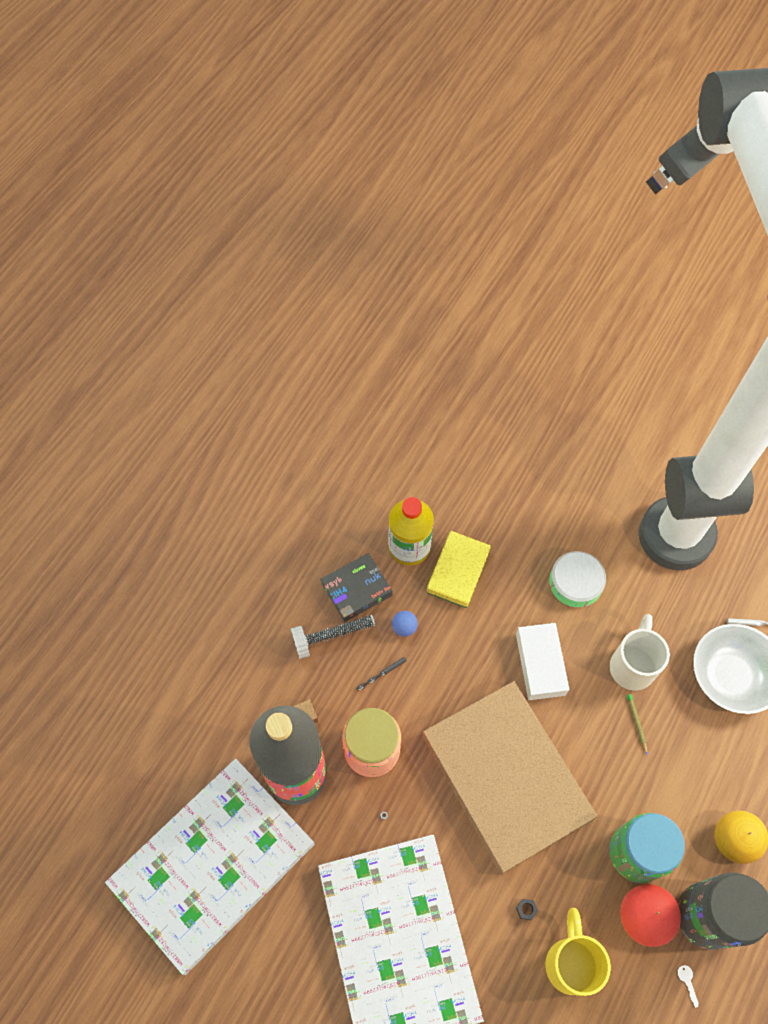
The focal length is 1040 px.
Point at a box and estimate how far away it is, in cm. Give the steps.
Location: (356, 587)
Endpoints: (332, 600), (381, 573)
Size in the image = √((381 − 332)² + (600 − 573)²) = 56 px
True size ≈ 8.8 cm
Depth = focal length × true size / size in the image = 1040 × 8.8 / 56 = 163.4 cm
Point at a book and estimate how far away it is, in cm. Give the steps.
Location: (209, 866)
Endpoints: (145, 928), (277, 803)
Size in the image = √((277 − 145)² + (928 − 803)²) = 182 px
True size ≈ 24.0 cm
Depth = focal length × true size / size in the image = 1040 × 24.0 / 182 = 137.1 cm
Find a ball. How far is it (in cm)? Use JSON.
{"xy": [404, 623], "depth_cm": 158.6}
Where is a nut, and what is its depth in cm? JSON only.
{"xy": [533, 909], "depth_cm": 144.0}
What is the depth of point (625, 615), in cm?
163.4
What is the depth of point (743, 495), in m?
1.481
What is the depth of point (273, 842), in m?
1.462
